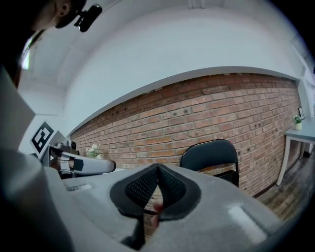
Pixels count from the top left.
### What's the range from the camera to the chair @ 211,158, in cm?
43 centimetres

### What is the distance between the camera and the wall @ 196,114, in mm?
508 millimetres

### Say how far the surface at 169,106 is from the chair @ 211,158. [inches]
19 inches

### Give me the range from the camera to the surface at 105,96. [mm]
610 millimetres

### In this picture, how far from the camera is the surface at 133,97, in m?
0.60 metres

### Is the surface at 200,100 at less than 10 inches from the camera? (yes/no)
no

